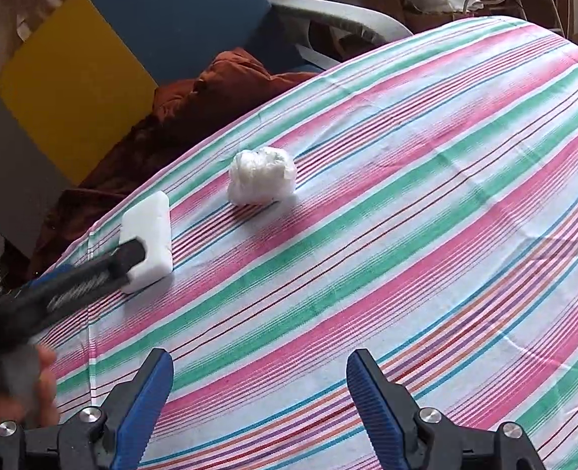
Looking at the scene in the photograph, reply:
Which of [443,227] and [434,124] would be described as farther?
[434,124]

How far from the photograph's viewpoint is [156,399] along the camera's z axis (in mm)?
87

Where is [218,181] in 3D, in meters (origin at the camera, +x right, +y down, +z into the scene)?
(-0.068, -0.054, 0.298)

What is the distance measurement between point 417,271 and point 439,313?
0.103 feet

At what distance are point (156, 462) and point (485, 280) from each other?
0.849 ft

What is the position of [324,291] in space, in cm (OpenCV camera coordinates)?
(2.4, 3.7, 20.2)

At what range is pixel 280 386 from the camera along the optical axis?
6.86 inches

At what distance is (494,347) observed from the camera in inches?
5.56

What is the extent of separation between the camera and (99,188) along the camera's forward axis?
2.092 feet

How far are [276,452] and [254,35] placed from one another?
2.860ft

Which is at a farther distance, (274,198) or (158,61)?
(158,61)

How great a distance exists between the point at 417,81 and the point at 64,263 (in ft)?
1.620

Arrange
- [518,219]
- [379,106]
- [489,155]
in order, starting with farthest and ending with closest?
[379,106] → [489,155] → [518,219]

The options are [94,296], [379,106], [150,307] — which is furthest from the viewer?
[379,106]

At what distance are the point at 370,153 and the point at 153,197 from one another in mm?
215

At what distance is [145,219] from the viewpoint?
11.06 inches

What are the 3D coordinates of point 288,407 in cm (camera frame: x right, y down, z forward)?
(0.1, 10.3, 16.5)

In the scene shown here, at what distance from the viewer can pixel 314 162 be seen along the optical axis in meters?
0.268

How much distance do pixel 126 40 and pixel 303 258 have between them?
77.2 centimetres

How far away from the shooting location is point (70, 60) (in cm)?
56.6

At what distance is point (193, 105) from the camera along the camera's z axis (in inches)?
15.56

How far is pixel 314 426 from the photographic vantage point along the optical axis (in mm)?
154
